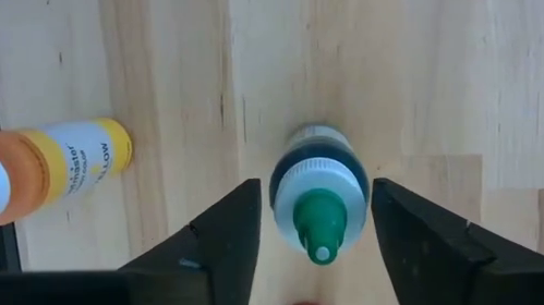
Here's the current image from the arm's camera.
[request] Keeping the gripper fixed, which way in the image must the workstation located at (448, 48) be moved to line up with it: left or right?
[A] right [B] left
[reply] [B] left
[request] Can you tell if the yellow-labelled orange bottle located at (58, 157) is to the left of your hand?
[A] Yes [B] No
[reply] [A] Yes
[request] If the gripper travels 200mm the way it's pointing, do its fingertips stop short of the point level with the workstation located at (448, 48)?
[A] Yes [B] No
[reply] [B] No
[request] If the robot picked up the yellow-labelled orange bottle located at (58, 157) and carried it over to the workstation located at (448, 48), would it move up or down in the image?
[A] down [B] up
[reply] [B] up
